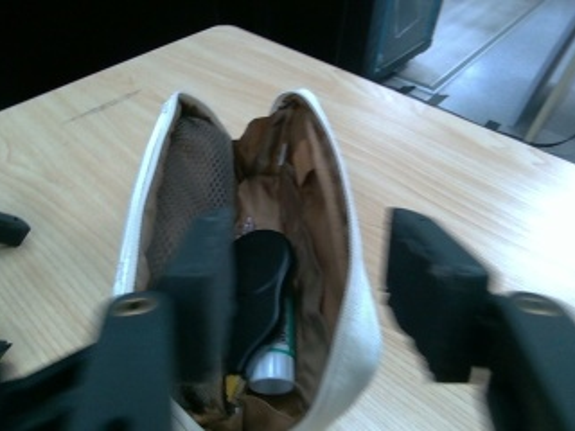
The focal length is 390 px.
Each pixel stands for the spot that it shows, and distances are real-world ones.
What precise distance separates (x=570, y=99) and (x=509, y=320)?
1961 millimetres

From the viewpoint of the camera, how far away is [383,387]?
0.226 m

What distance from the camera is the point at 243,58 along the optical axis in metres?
0.502

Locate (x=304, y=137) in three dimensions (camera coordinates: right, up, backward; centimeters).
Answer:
(1.0, 4.6, -23.0)

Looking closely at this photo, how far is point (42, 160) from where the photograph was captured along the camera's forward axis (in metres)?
0.356

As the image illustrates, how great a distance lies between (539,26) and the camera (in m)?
2.163

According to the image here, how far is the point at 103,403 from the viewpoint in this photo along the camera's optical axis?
48 mm

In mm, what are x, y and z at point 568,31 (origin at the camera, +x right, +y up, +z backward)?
(935, 614, -1314)

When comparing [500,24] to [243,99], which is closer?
[243,99]

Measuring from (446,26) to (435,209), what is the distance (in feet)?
7.266

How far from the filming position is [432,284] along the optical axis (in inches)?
2.98

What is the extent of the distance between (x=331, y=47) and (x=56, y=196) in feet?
3.782

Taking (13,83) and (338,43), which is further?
(338,43)

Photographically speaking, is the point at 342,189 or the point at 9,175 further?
the point at 9,175

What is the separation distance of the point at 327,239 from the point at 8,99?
85.4 centimetres

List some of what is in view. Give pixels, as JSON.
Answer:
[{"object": "green band", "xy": [290, 329]}, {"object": "pouch", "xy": [159, 171]}]

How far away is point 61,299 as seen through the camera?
260 mm

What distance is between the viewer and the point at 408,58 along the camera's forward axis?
5.718 feet
